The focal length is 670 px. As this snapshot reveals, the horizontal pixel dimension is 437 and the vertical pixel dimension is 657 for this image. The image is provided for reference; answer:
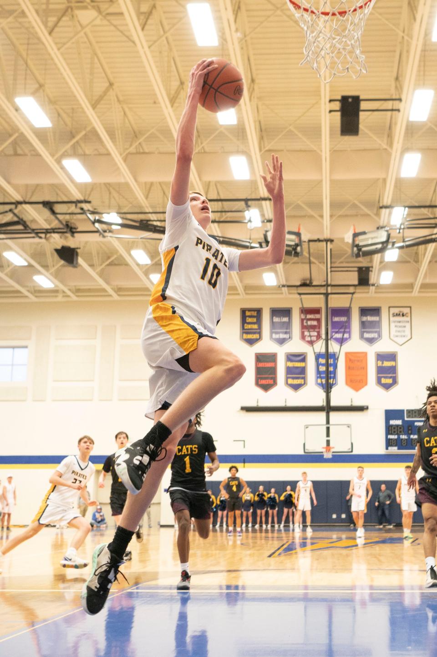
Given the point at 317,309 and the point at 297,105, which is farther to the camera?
the point at 317,309

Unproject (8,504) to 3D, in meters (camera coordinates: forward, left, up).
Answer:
(23.61, 7.41, -6.23)

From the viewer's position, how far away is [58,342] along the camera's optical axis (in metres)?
26.5

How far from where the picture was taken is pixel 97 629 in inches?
177

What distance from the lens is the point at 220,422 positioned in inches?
990

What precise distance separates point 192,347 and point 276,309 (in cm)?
2275

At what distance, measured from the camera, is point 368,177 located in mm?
17156

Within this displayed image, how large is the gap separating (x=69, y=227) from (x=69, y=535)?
9.06 metres

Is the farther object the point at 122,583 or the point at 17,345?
the point at 17,345

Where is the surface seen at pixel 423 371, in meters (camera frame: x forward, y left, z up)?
(24.72, -7.59, -1.60)

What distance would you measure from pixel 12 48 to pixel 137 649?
13793 millimetres

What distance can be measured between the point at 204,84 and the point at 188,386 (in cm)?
200

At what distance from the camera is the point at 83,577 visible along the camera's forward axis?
27.0ft

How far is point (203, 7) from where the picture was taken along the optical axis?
11242 millimetres

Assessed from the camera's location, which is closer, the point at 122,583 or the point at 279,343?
the point at 122,583

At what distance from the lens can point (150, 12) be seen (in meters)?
12.6

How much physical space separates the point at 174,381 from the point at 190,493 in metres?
4.15

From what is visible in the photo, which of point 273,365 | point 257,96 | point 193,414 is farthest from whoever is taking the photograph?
point 273,365

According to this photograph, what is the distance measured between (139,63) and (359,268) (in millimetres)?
11358

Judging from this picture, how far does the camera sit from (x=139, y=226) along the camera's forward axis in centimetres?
1839

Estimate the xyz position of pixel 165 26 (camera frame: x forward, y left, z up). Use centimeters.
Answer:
(1353, 107, 612)

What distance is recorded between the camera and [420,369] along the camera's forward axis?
24.8 meters

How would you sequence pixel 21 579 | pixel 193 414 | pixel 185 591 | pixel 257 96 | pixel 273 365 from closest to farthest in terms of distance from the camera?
pixel 193 414 < pixel 185 591 < pixel 21 579 < pixel 257 96 < pixel 273 365
